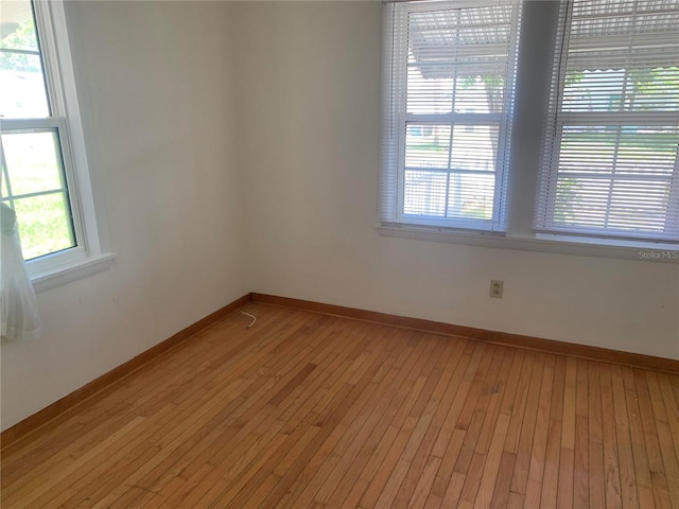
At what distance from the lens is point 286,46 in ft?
10.2

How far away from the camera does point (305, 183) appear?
3.31 meters

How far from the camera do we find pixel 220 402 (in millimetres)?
2447

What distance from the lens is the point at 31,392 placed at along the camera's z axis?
2184 mm

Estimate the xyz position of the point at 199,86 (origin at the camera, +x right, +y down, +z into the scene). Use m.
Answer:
(-0.87, -1.05, 2.99)

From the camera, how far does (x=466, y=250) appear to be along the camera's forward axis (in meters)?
2.99

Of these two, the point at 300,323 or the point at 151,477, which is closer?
the point at 151,477

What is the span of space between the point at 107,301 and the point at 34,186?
0.68 metres

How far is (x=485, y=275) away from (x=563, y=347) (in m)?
0.63

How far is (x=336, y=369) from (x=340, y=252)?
35.2 inches

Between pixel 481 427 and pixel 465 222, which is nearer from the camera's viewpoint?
pixel 481 427

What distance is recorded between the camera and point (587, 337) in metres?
2.84

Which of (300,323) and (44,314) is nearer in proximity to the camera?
(44,314)

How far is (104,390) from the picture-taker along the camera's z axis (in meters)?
2.53

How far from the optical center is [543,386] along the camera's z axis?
2.57 m

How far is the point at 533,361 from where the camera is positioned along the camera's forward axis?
2828mm

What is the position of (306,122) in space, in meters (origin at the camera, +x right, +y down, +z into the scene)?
(-0.22, -0.88, 3.19)

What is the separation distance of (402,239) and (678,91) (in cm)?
164

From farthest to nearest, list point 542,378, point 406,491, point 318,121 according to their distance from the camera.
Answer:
point 318,121
point 542,378
point 406,491

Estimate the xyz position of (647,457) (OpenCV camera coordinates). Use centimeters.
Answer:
(131, 87, 204)

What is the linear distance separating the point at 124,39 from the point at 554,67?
2244mm

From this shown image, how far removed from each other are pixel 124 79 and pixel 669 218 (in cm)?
295

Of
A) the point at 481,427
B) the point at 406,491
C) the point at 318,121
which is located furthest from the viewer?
the point at 318,121
